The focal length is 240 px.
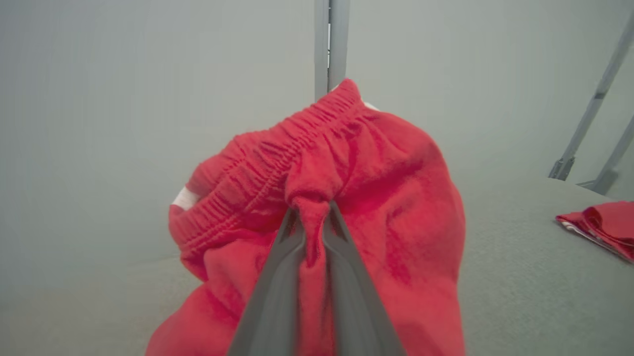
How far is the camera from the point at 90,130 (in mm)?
437

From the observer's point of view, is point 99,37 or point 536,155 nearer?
point 99,37

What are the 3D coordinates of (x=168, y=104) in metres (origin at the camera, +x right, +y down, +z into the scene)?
(-0.285, -0.164, 0.457)

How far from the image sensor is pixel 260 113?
51.9 cm

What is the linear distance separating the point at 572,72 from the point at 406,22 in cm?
64.2

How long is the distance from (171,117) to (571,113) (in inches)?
48.66

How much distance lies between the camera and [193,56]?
0.43m

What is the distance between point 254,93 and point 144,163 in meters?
0.27

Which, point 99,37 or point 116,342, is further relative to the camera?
point 99,37

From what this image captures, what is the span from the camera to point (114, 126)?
44.5 centimetres

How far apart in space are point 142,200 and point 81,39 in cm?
31.4

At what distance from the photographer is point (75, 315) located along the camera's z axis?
24.8 cm

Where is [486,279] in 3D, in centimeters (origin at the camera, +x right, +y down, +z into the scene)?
(19.4, 10.3, 27.3)

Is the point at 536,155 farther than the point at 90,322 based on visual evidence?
Yes

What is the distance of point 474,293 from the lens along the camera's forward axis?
0.844ft

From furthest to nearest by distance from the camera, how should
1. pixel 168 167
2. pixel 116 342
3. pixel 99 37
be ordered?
pixel 168 167 → pixel 99 37 → pixel 116 342

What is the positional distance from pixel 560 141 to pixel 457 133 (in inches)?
20.29

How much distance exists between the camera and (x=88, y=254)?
0.55 meters

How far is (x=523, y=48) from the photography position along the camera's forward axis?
631 millimetres

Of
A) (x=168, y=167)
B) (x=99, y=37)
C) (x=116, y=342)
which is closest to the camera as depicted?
(x=116, y=342)

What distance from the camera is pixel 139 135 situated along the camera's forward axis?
1.530 ft

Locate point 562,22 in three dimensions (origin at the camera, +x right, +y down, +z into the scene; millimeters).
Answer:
(679, -467, 623)

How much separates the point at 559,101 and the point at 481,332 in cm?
94.6
